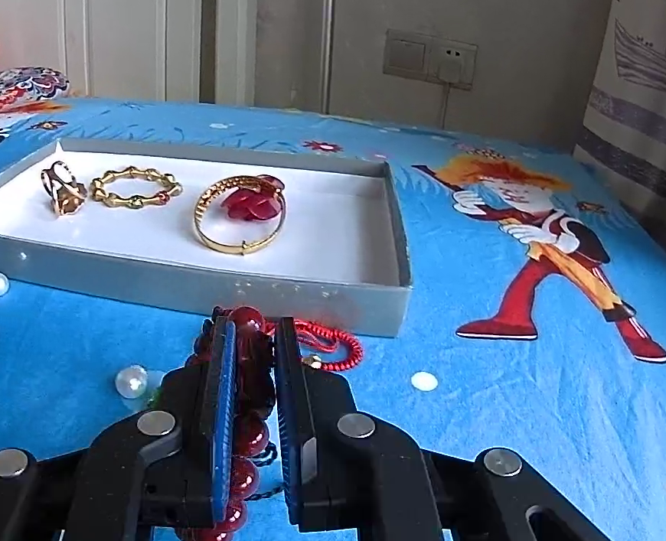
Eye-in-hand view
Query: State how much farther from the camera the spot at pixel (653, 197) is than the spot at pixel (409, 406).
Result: 28.5 centimeters
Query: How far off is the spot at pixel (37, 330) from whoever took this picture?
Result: 20.7 centimeters
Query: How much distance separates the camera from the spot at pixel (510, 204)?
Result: 40.8 centimeters
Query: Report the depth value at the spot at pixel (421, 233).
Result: 34.2 centimeters
